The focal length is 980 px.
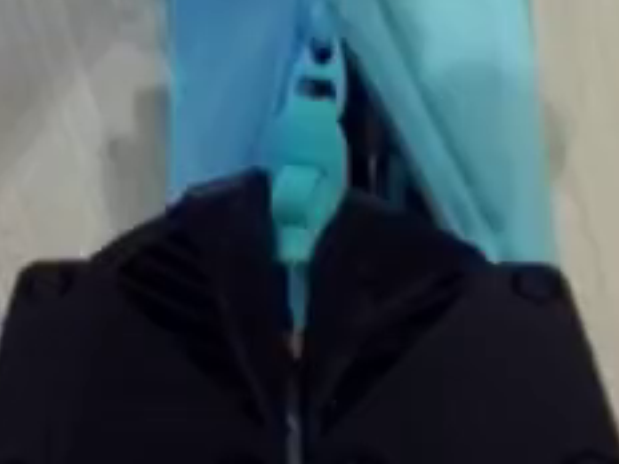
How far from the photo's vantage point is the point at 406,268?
0.172 m

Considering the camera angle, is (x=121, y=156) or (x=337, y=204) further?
(x=121, y=156)

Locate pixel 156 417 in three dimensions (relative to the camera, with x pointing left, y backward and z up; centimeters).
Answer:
(2.1, -13.9, -2.6)

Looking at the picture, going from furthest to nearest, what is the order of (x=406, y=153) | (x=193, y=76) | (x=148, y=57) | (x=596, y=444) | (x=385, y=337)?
1. (x=148, y=57)
2. (x=193, y=76)
3. (x=406, y=153)
4. (x=385, y=337)
5. (x=596, y=444)

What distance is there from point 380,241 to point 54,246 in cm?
15.4

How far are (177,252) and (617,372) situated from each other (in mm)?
216

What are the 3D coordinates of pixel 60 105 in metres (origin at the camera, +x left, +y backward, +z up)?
(0.074, -0.284, 0.038)

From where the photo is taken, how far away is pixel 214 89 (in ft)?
0.748

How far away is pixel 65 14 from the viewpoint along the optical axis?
0.899 ft

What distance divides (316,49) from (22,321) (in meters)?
0.087

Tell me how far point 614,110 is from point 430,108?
0.367 ft

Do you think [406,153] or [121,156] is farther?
[121,156]

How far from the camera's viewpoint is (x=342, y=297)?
0.170 m

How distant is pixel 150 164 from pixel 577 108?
13.2 centimetres

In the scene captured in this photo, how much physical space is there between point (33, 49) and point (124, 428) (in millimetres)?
170

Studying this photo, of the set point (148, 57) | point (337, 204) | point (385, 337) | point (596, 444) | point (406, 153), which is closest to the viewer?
point (596, 444)

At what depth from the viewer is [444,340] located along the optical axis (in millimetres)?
153

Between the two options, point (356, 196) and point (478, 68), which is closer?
point (356, 196)

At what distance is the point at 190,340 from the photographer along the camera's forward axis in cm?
15.5

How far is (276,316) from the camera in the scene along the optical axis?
0.557ft

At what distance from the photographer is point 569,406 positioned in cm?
14.2

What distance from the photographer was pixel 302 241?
0.184 metres

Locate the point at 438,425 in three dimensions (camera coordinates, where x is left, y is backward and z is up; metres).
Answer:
(-0.018, -0.139, -0.027)
